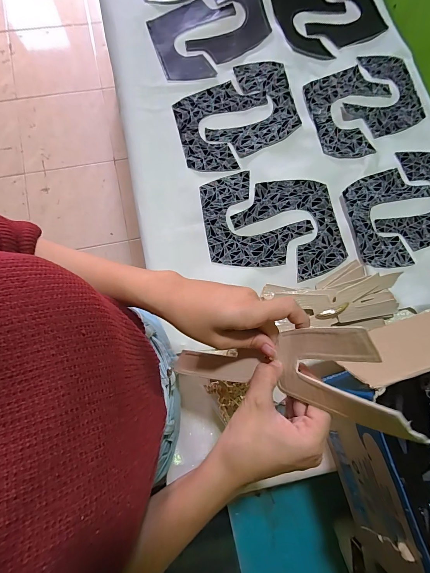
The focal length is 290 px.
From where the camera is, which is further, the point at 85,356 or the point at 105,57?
the point at 105,57

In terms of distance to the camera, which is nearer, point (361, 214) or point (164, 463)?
point (164, 463)

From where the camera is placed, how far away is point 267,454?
217mm

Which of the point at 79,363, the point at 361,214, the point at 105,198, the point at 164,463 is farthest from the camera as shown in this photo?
the point at 105,198

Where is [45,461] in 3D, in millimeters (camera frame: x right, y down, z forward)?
(-83, 86, 140)

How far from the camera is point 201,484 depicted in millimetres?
228

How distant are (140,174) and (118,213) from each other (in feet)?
2.623

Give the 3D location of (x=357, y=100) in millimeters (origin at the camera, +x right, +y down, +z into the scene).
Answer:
(278, -360, 570)

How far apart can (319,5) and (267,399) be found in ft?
2.658

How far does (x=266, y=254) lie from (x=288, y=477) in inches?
14.20

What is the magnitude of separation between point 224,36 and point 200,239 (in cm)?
44.2

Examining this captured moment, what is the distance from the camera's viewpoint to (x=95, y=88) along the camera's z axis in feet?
4.579

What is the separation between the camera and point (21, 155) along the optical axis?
4.370 ft

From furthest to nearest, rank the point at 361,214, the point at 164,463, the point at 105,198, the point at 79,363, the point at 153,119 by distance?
1. the point at 105,198
2. the point at 153,119
3. the point at 361,214
4. the point at 164,463
5. the point at 79,363

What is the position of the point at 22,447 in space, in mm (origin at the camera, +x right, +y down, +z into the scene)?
(-92, 77, 137)

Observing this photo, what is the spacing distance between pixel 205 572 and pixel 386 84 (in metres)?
0.991

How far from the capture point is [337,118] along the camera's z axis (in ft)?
1.844

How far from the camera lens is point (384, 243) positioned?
0.521 meters

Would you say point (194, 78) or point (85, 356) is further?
point (194, 78)

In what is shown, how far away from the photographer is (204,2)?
632 millimetres

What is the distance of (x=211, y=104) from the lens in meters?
0.587

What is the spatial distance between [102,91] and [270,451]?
1.670 meters

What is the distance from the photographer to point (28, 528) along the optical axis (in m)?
0.127
